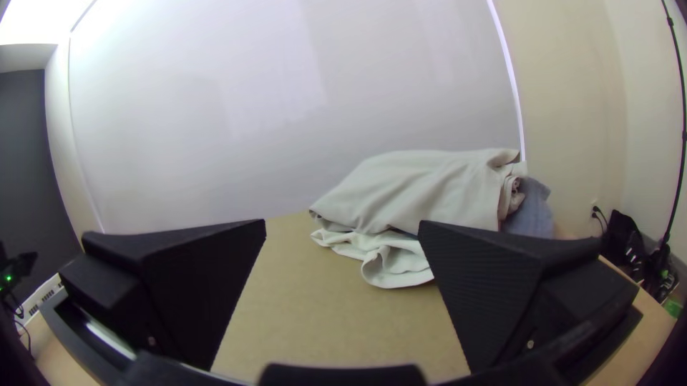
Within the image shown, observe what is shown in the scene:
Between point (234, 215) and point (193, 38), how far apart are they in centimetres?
58.2

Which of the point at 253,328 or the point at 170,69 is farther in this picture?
the point at 170,69

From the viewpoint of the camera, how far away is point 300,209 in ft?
2.312

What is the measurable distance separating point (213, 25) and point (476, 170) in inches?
30.21

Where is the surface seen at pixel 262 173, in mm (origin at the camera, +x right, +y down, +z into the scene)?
(-237, 27, 685)

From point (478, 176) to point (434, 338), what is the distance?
0.174 m

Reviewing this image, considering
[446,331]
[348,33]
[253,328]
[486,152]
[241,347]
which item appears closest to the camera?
[446,331]

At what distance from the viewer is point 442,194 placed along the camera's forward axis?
27.6cm

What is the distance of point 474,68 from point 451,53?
8.6cm

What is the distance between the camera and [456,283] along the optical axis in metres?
0.071

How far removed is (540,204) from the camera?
0.719ft

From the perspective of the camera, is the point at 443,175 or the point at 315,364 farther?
the point at 443,175

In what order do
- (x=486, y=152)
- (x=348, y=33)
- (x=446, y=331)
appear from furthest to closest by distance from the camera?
1. (x=348, y=33)
2. (x=486, y=152)
3. (x=446, y=331)

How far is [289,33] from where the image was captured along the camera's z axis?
0.595 meters

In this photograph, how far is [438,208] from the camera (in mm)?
269

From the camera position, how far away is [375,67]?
24.29 inches

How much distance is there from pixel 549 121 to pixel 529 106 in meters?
0.119

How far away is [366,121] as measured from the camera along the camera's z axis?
0.650 m

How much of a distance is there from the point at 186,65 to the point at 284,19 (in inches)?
13.46

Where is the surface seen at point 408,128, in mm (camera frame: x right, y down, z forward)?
(175, -98, 652)

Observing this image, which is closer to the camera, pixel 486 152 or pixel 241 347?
pixel 241 347

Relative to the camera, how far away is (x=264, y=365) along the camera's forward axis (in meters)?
0.174

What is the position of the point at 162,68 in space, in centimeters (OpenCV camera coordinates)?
(-60.9, -32.1, 60.8)
